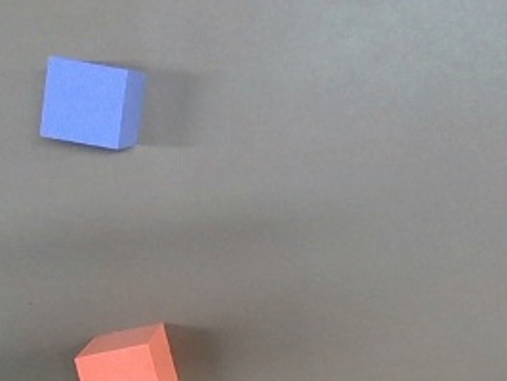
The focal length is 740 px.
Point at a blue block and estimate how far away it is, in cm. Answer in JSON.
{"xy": [92, 101], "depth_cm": 55.6}
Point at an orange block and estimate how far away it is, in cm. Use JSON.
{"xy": [126, 368], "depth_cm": 59.7}
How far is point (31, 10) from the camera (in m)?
0.607
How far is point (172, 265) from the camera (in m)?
0.650
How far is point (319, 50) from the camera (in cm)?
61.1
